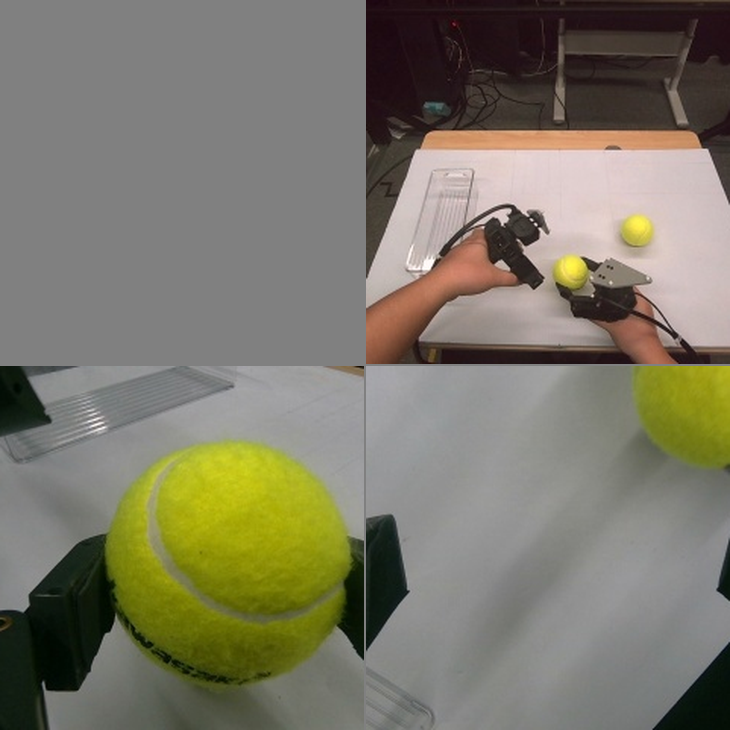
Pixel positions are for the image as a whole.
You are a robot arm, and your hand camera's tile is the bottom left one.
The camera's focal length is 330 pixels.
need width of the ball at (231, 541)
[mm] 50 millimeters
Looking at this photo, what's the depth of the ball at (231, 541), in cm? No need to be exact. 6 centimeters
